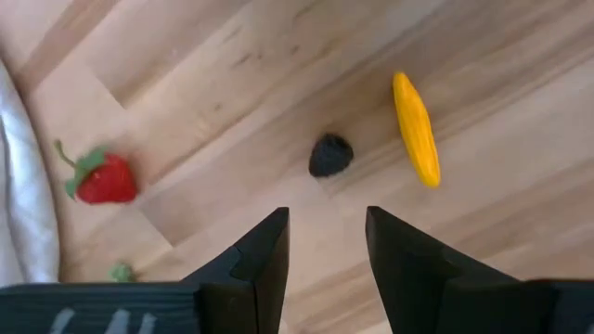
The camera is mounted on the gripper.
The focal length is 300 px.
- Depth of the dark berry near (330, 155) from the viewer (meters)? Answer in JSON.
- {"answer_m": 0.164}
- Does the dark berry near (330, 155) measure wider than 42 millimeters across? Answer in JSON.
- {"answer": false}
